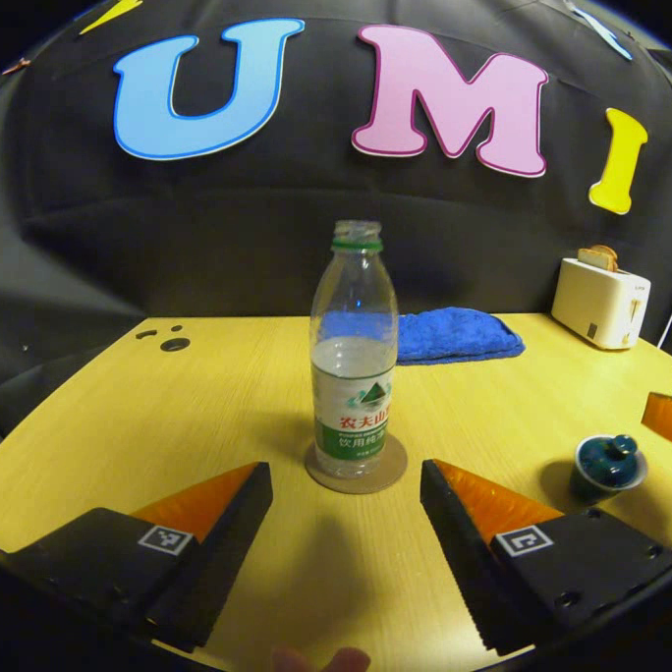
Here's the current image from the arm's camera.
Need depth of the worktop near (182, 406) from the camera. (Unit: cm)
32.9 cm
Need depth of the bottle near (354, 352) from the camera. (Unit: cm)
18.9 cm
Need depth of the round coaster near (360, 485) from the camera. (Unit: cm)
23.4 cm
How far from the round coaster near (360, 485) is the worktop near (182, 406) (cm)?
23.4 cm
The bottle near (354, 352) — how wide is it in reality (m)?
0.054 m
